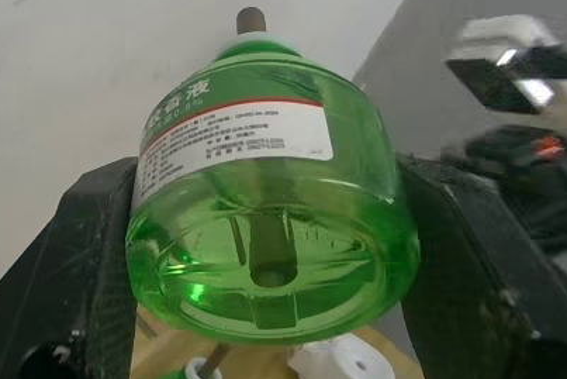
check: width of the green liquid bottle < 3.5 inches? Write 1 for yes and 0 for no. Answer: 1
